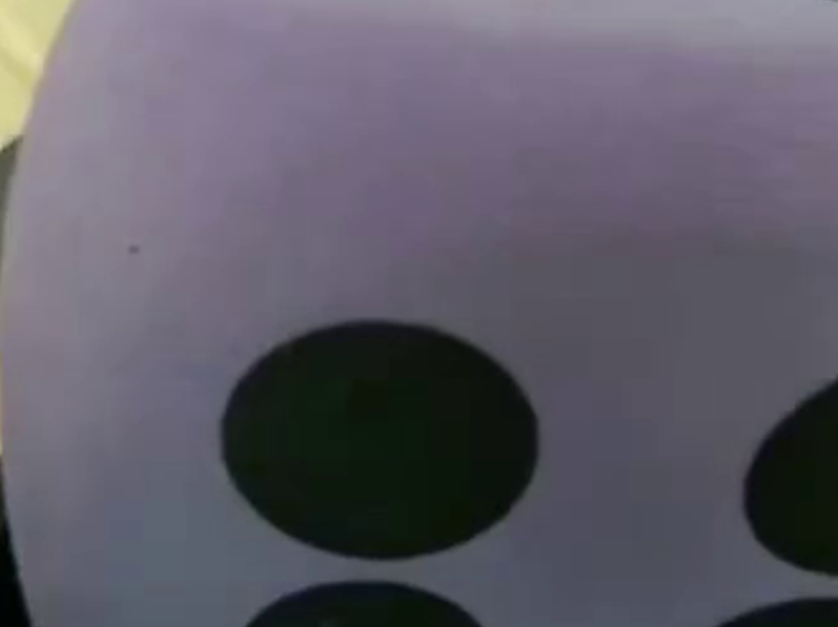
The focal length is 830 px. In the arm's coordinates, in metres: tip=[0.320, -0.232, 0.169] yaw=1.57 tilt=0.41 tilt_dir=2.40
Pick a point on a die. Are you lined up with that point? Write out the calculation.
Die: at (618, 300)
Spot straight below the gripper: (509, 412)
Offset right in the picture ≈ -0.016 m, ignoring height (the point only appears right of the landing spot because of the viewpoint)
Offset up in the picture ≈ 0.020 m
Picture right, in the arm's axes = (cos(yaw), sin(yaw)) = (cos(1.57), sin(1.57)) = (0.001, 1.000)
Picture up, in the arm's axes = (-sin(yaw), cos(yaw)) = (-1.000, 0.001)
Move = offset right · picture right + offset up · picture up = -0.016 · (0.001, 1.000) + 0.020 · (-1.000, 0.001) = (-0.020, -0.016) m
New position = tip + move = (0.320, -0.232) + (-0.020, -0.016) = (0.300, -0.248) m
Distance to move = √((-0.020)² + (-0.016)²) = 0.026 m
Lined up (within 0.02 m)? 0.026 ≥ 0.02, so no
